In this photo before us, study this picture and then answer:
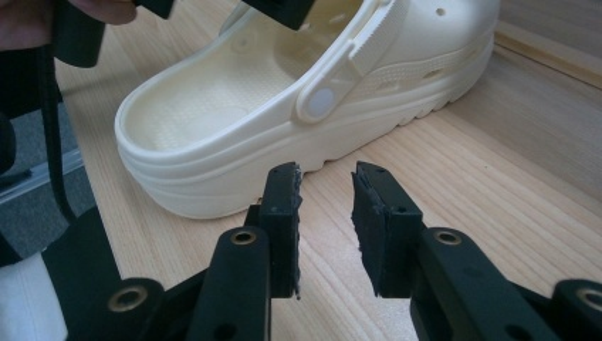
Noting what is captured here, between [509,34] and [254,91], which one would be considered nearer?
[254,91]

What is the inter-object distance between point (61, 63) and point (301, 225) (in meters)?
0.292

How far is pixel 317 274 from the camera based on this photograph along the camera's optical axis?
15.4cm

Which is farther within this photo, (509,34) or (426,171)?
(509,34)

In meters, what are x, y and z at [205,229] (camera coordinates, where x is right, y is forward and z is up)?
(-0.054, 0.174, -0.033)

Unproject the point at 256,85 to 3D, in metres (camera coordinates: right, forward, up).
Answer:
(-0.031, 0.219, 0.060)

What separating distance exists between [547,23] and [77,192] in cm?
106.0

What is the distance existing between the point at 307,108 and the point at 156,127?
0.098 meters

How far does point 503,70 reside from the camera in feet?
0.799

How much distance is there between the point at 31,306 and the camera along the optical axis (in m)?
0.219

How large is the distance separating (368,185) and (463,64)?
0.512 ft

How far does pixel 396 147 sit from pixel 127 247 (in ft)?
0.566

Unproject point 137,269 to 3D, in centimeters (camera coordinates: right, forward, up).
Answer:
(-8.6, 16.2, -5.2)

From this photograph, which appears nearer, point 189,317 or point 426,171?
point 189,317

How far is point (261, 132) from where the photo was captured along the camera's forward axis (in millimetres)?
152

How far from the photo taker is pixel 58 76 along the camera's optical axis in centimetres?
28.0

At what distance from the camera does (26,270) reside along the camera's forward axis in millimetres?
243

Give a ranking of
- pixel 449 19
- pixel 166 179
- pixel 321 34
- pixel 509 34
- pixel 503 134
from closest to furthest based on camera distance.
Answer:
pixel 166 179 → pixel 449 19 → pixel 503 134 → pixel 321 34 → pixel 509 34

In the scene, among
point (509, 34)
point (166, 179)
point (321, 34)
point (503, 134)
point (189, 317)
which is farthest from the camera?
point (509, 34)

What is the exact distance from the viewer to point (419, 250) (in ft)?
0.242

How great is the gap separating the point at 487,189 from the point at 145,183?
19.1cm

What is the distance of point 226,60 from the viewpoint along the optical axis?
0.693 ft

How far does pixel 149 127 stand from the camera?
0.609 feet
